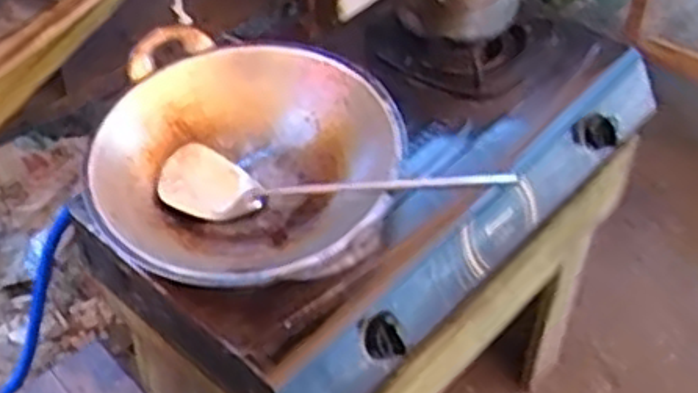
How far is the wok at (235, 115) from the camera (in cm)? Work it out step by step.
Endpoints: (86, 155), (403, 155)
Physical size ≈ 33.9 cm
Size in the image = 403 - 86 = 317 px
Focal length ≈ 900 px
Distance from the camera = focal length × physical size / size in the image = 900 × 33.9 / 317 = 96.2 cm
